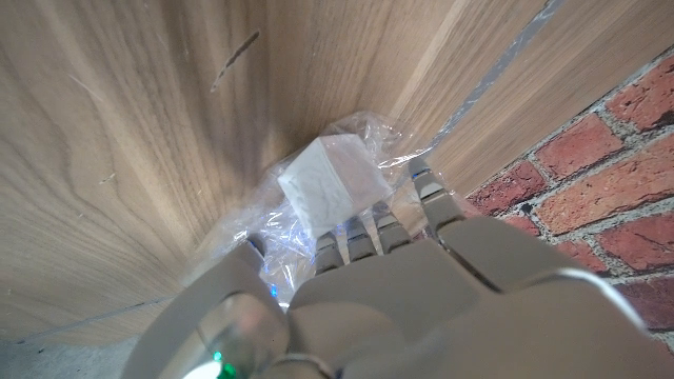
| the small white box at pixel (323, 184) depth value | 114 mm. |
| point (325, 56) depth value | 101 mm. |
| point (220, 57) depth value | 88 mm. |
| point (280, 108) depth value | 114 mm. |
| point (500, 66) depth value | 140 mm. |
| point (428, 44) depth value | 113 mm. |
